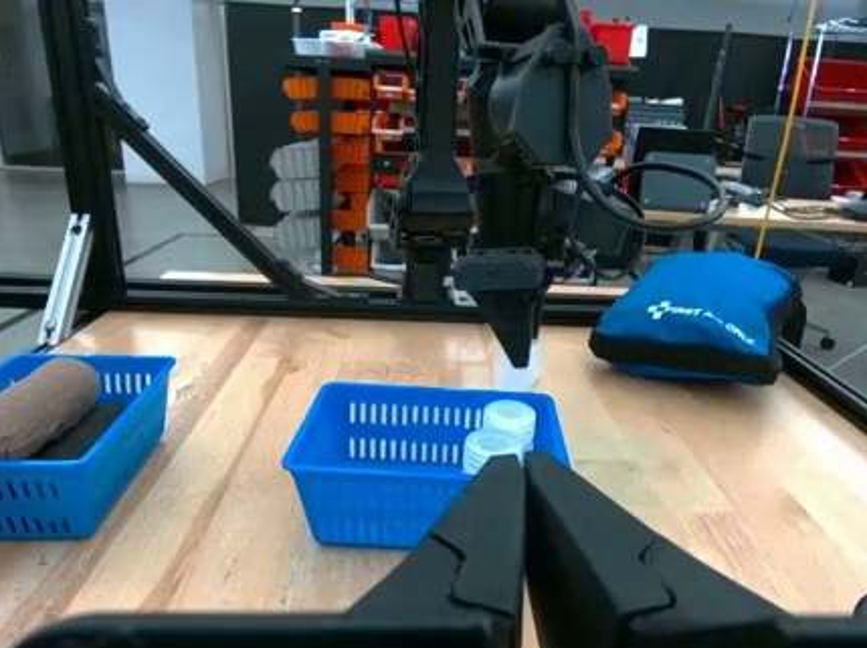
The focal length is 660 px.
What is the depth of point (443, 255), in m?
0.728
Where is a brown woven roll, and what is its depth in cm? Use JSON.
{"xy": [3, 426], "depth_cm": 33.7}
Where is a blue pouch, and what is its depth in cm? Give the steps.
Location: (690, 326)
Endpoints: (609, 310), (784, 320)
Size in the image = √((784 − 609)² + (320 − 310)²) = 175 px
Real size ≈ 16.3 cm
Distance = focal length × real size / size in the image = 660 × 16.3 / 175 = 61.5 cm
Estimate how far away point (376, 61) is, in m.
2.414
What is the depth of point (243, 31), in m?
3.353
